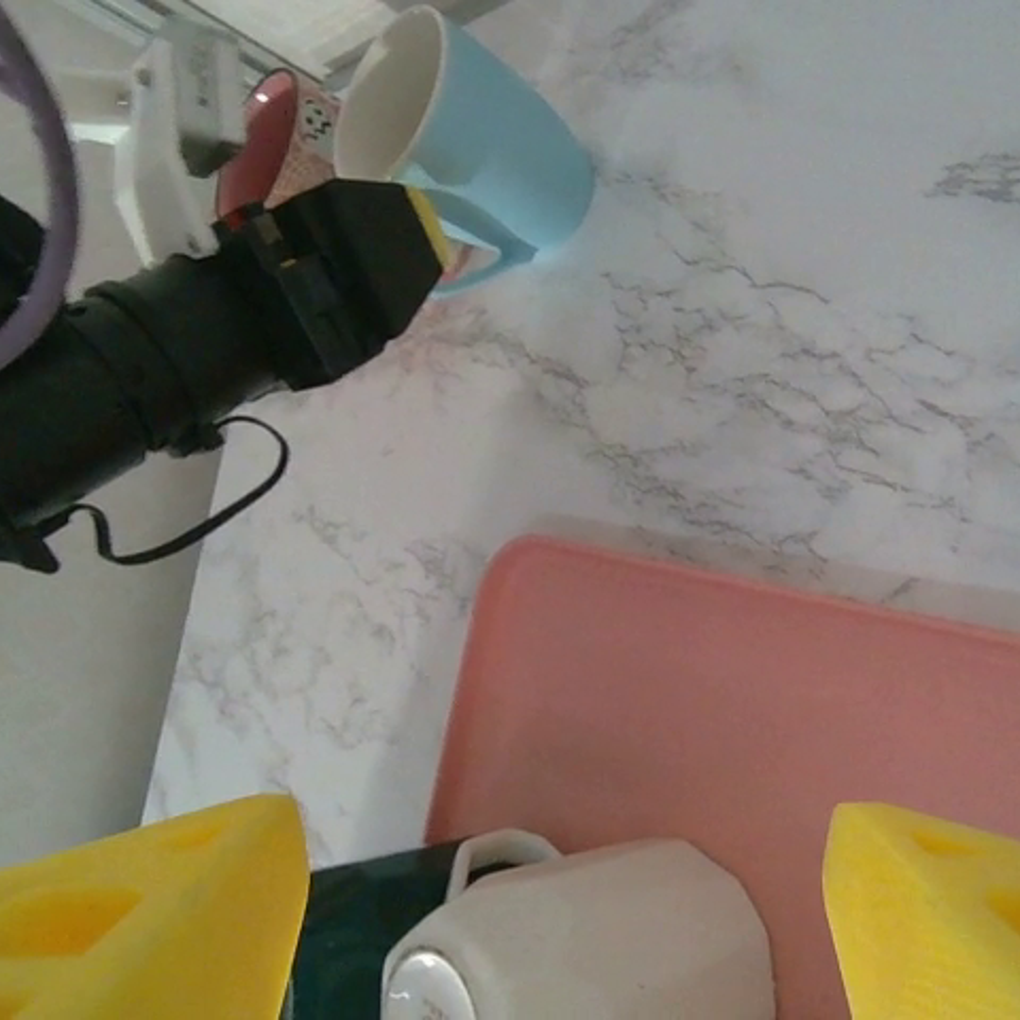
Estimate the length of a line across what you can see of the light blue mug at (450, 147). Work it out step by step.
Physical size ≈ 11.7 cm
Edges: (370, 49), (537, 252)
Size in the image = sqrt((537 - 370)^2 + (252 - 49)^2) = 263 px
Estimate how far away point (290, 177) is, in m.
0.396
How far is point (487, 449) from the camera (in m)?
0.436
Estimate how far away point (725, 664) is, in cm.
30.9
